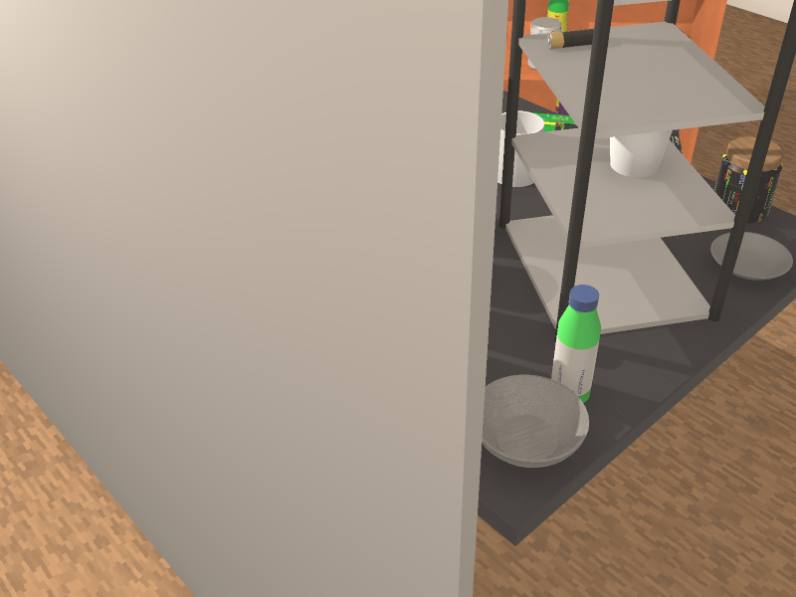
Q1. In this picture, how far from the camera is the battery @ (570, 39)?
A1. 1026 mm

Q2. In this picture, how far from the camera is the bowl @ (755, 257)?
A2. 1173 mm

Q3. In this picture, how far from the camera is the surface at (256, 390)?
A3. 953 mm

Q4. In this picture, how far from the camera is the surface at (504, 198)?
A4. 1210 mm

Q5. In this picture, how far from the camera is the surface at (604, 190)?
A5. 1048 mm

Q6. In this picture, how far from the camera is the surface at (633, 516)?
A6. 1890 mm

